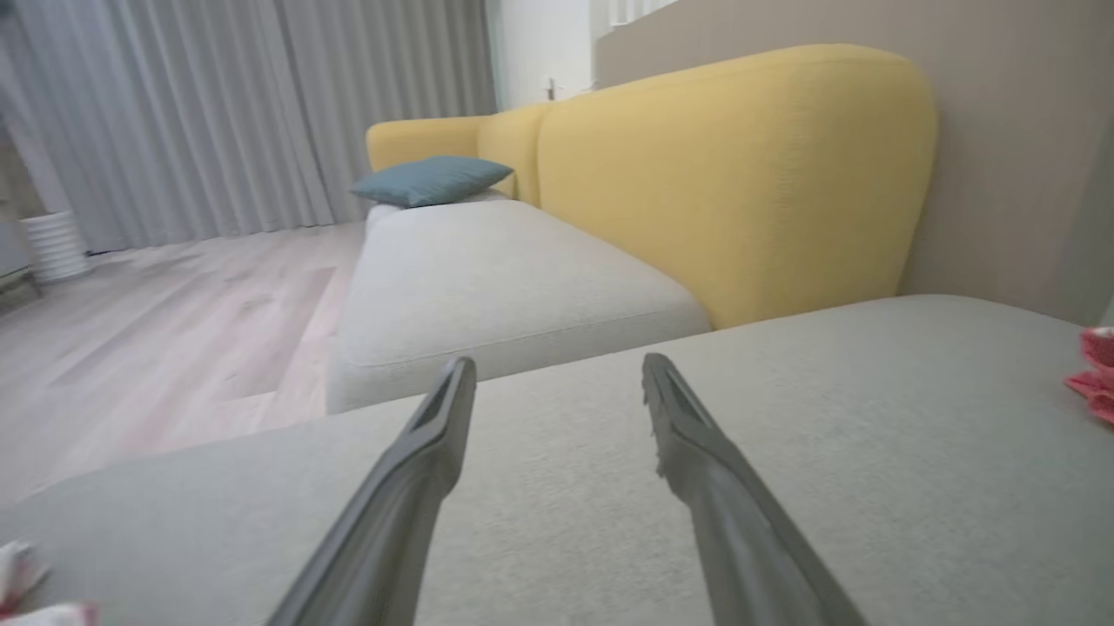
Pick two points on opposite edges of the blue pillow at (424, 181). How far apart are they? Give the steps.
True span ≈ 64.4 cm
Edge pixels: (351, 190), (512, 171)
Span in the image = √((512 - 351)² + (190 - 171)²) = 162 px
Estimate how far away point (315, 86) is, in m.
2.98
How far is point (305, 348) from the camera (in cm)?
133.6
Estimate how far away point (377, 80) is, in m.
3.08
